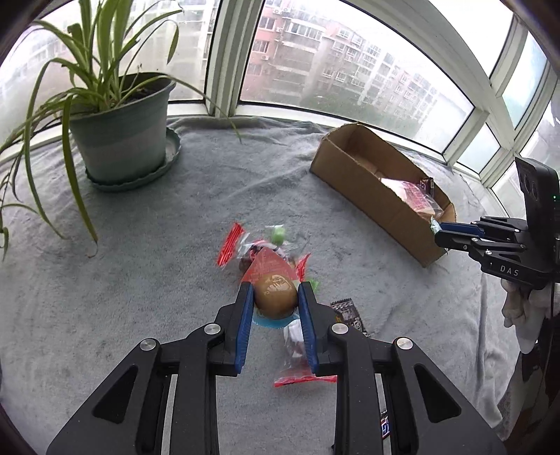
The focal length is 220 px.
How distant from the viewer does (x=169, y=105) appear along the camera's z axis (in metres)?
0.319

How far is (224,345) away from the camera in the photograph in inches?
2.83

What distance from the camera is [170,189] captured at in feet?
0.777

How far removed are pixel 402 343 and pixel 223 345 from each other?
0.068 meters

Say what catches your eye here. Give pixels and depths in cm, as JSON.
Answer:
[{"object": "packaged egg", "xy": [275, 292], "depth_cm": 11.0}]

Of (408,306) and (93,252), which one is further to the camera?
(408,306)

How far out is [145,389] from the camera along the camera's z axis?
1.69 inches

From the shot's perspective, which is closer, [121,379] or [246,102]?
[121,379]

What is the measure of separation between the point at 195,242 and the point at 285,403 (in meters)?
0.175

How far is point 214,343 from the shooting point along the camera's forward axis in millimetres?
72

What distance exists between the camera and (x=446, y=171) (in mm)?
604

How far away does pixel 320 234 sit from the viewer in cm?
25.5

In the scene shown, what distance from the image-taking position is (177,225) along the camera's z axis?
0.213m

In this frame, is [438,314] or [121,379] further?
[438,314]

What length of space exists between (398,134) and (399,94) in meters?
0.147

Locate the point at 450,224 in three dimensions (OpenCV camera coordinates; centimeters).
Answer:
(20.1, -1.0, 18.7)

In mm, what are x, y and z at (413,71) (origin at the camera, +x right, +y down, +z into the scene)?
(358, -418, 351)

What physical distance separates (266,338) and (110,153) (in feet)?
0.807
